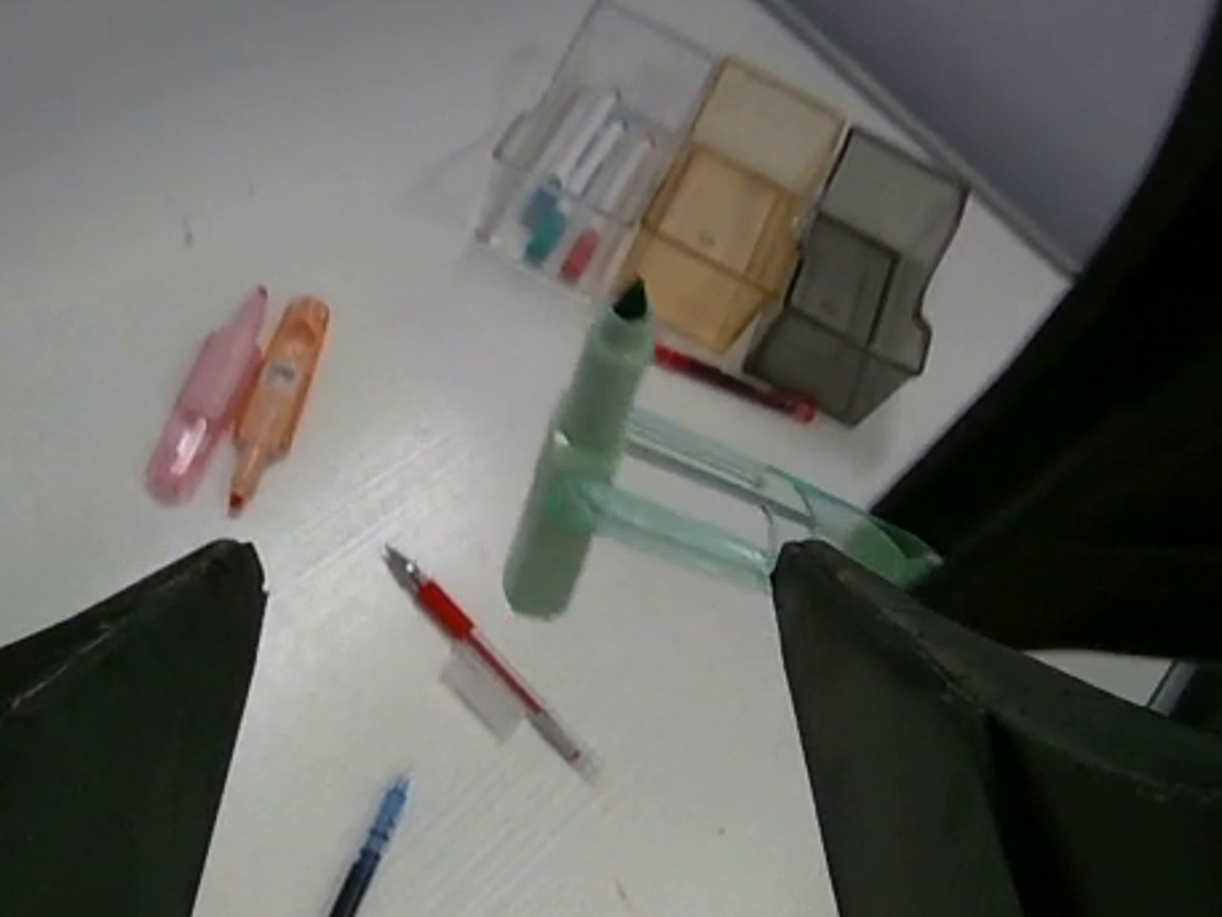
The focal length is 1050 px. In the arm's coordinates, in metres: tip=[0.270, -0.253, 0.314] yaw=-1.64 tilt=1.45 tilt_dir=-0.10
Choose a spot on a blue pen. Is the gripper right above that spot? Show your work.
Blue pen: at (348, 899)
Going straight down, the gripper lands at: (336, 893)
Offset right in the image ≈ 0.004 m
Offset up in the image ≈ -0.002 m
Image right, in the arm's axes = (cos(yaw), sin(yaw)) = (cos(-1.64), sin(-1.64)) = (-0.069, -0.998)
Image up, in the arm's axes = (-sin(yaw), cos(yaw)) = (0.998, -0.069)
Move = offset right × image right + offset up × image up = 0.004 × (-0.069, -0.998) + (-0.002) × (0.998, -0.069) = (-0.002, -0.004) m
New position = tip + move = (0.270, -0.253) + (-0.002, -0.004) = (0.268, -0.257) m
Distance to move = √((-0.002)² + (-0.004)²) = 0.004 m
Lined up (within 0.02 m)? 0.004 < 0.02, so yes
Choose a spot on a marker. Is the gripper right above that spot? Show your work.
Marker: at (223, 370)
Going straight down, the gripper lands at: (336, 893)
Offset right in the image ≈ -0.075 m
Offset up in the image ≈ 0.218 m
Image right, in the arm's axes = (cos(yaw), sin(yaw)) = (cos(-1.64), sin(-1.64)) = (-0.069, -0.998)
Image up, in the arm's axes = (-sin(yaw), cos(yaw)) = (0.998, -0.069)
Move = offset right × image right + offset up × image up = -0.075 × (-0.069, -0.998) + 0.218 × (0.998, -0.069) = (0.223, 0.060) m
New position = tip + move = (0.270, -0.253) + (0.223, 0.060) = (0.493, -0.193) m
Distance to move = √(0.223² + 0.060²) = 0.231 m
Lined up (within 0.02 m)? 0.231 ≥ 0.02, so no
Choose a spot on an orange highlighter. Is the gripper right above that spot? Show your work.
Orange highlighter: at (271, 415)
Going straight down, the gripper lands at: (336, 893)
Offset right in the image ≈ -0.051 m
Offset up in the image ≈ 0.198 m
Image right, in the arm's axes = (cos(yaw), sin(yaw)) = (cos(-1.64), sin(-1.64)) = (-0.069, -0.998)
Image up, in the arm's axes = (-sin(yaw), cos(yaw)) = (0.998, -0.069)
Move = offset right × image right + offset up × image up = -0.051 × (-0.069, -0.998) + 0.198 × (0.998, -0.069) = (0.201, 0.037) m
New position = tip + move = (0.270, -0.253) + (0.201, 0.037) = (0.471, -0.216) m
Distance to move = √(0.201² + 0.037²) = 0.204 m
Lined up (within 0.02 m)? 0.204 ≥ 0.02, so no
